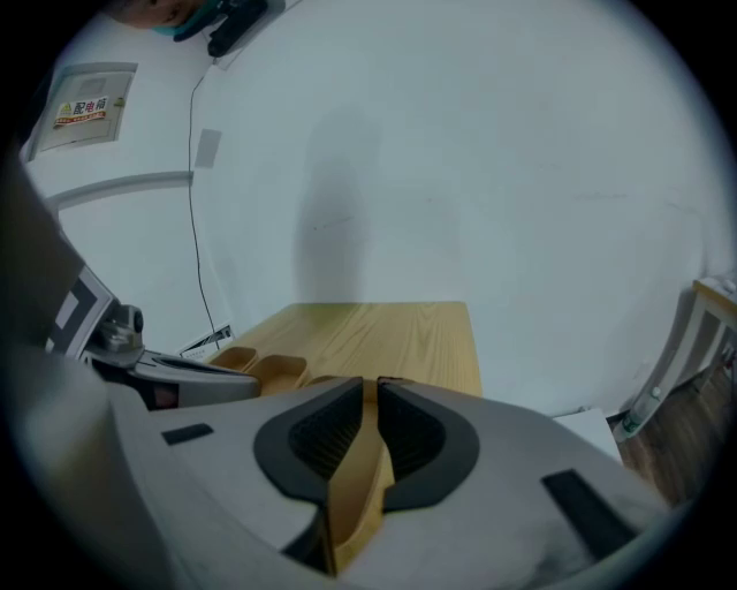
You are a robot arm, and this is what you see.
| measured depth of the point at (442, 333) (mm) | 305 |
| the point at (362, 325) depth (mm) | 396 |
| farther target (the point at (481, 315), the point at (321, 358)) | point at (481, 315) |
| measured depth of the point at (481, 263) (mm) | 346 |
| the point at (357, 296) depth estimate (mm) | 512 |
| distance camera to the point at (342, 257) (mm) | 484 |
